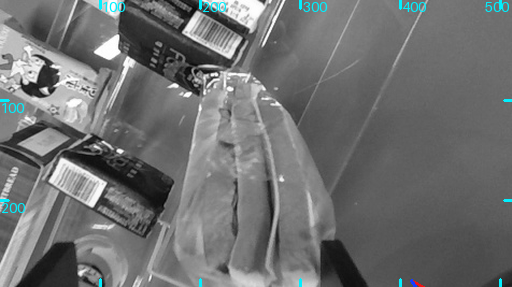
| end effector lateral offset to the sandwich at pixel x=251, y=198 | right 1.8 cm |
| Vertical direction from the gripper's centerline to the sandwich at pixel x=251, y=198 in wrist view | up |
